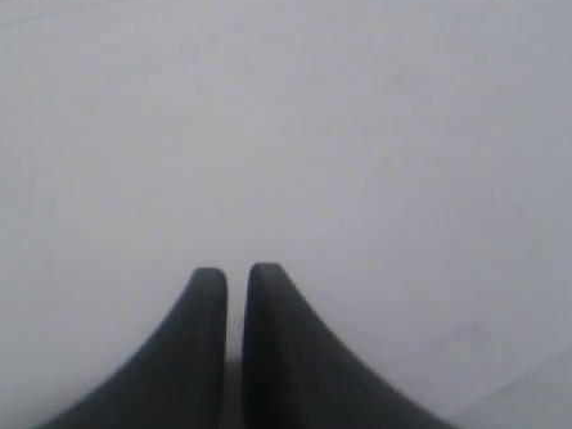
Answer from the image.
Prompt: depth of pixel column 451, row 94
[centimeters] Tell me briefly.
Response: Seen from the camera, pixel column 451, row 94 lies at a depth of 19.9 centimeters.

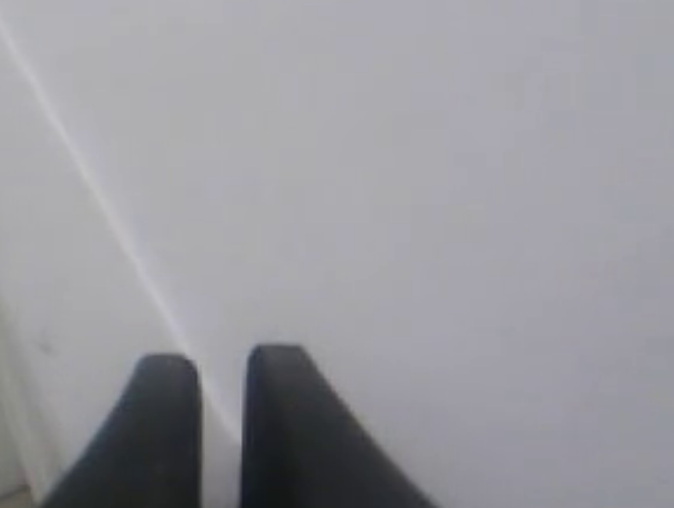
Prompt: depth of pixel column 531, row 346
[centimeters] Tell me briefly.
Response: Seen from the camera, pixel column 531, row 346 lies at a depth of 15.7 centimeters.

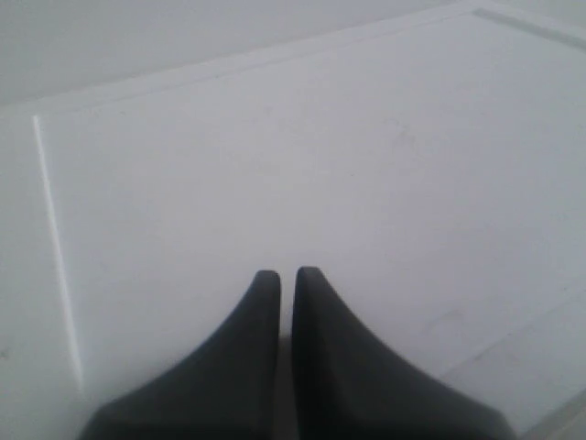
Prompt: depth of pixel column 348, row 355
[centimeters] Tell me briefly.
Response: Seen from the camera, pixel column 348, row 355 lies at a depth of 7.5 centimeters.

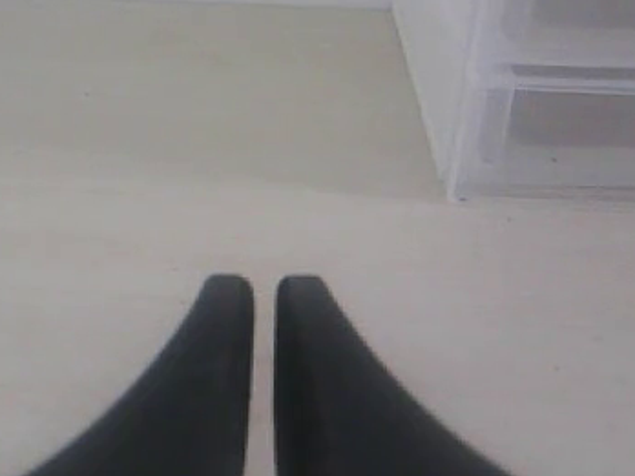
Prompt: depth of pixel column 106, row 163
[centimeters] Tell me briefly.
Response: Seen from the camera, pixel column 106, row 163 lies at a depth of 42.8 centimeters.

